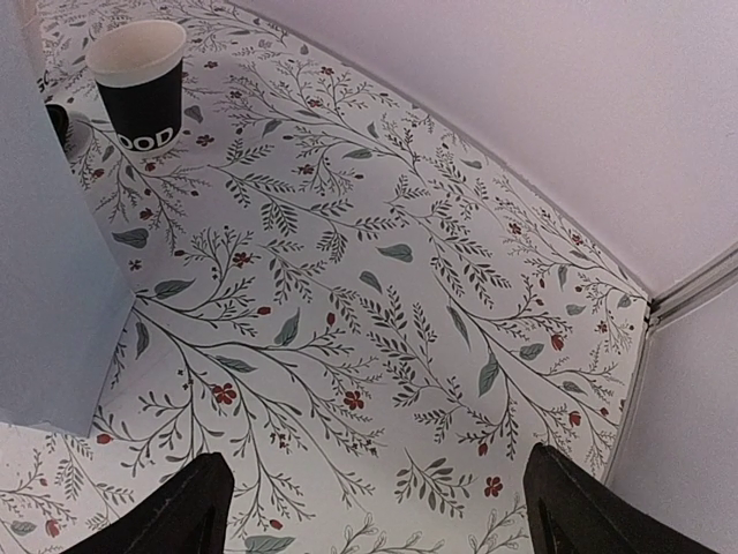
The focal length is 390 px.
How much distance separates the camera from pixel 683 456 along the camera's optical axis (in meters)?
0.257

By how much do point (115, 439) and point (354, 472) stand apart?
165 mm

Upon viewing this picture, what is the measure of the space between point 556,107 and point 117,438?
510mm

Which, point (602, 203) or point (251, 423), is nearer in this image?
point (251, 423)

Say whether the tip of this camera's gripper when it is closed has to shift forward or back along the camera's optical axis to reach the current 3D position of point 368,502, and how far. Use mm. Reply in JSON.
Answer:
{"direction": "forward", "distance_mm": 141}

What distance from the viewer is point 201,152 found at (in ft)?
1.111

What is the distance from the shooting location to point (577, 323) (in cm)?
35.6

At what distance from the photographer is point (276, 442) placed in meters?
0.240

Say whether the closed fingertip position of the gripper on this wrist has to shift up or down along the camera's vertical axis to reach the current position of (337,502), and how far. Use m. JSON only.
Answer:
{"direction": "down", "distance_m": 0.099}

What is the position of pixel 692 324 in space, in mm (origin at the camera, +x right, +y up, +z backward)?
(394, -62, -367)

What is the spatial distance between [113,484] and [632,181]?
0.561 m

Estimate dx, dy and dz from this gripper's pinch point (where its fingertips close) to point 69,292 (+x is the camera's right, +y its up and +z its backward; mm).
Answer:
(-157, 43, -68)

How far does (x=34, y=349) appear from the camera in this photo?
136 millimetres

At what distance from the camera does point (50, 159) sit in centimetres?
12.1

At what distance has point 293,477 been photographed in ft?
0.759

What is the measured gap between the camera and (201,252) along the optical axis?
291 millimetres

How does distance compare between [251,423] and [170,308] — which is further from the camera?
[170,308]

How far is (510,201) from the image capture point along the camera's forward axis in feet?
1.358

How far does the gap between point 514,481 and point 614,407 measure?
0.462 feet

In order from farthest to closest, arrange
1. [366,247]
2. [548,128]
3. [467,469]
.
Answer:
[548,128] > [366,247] > [467,469]

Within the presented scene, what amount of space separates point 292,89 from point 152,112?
7.30 inches

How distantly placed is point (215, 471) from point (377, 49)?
51.3 centimetres

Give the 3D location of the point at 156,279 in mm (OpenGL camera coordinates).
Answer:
(-164, -4, -270)

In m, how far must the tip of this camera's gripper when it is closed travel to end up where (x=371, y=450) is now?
0.174

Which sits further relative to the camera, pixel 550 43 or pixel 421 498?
pixel 550 43

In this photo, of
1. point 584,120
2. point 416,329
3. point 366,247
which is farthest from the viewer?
point 584,120

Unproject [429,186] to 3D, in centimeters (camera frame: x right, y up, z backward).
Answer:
(5.9, 8.9, -38.9)
